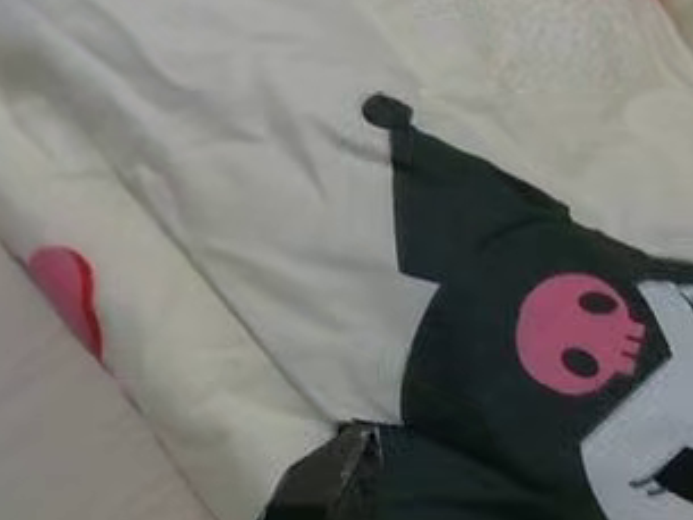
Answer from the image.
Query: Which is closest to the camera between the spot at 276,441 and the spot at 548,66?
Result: the spot at 276,441
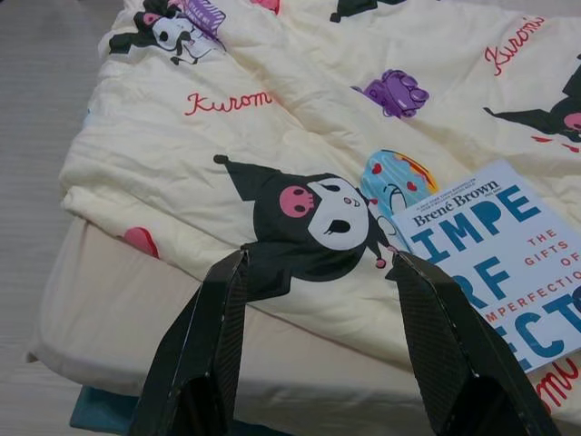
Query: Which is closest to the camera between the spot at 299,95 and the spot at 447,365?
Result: the spot at 447,365
